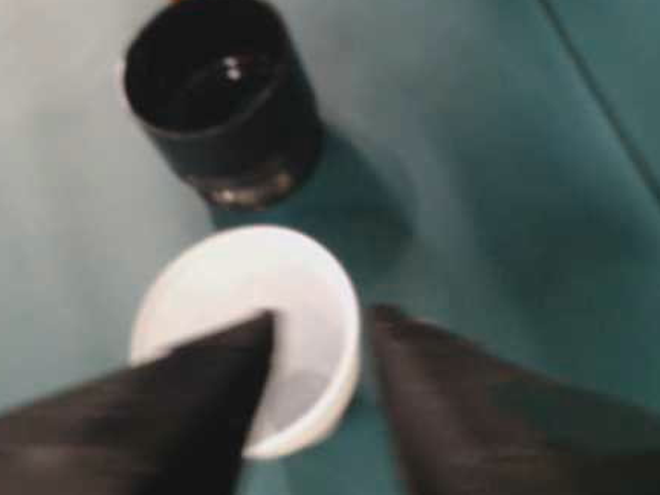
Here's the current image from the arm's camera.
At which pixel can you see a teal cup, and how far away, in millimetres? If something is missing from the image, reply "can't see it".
can't see it

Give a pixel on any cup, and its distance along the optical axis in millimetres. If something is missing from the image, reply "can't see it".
(239, 280), 352 millimeters

